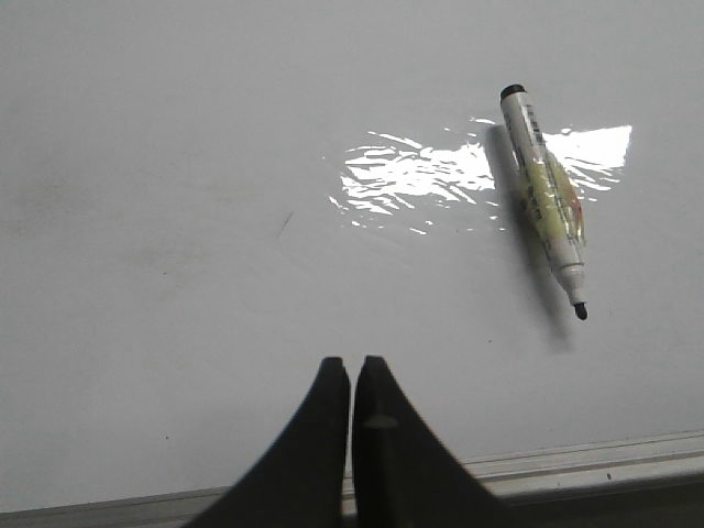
Prompt: please estimate depth for the point at <1, 167>
(Unit: cm)
Response: 30.0 centimeters.

Prompt: please estimate depth for the point at <195, 389>
(Unit: cm)
Response: 25.9 centimeters.

Prompt: please estimate depth for the point at <392, 409>
(Unit: cm)
Response: 9.0 centimeters.

Prompt: please estimate depth for the point at <647, 306>
(Unit: cm)
Response: 27.5 centimeters.

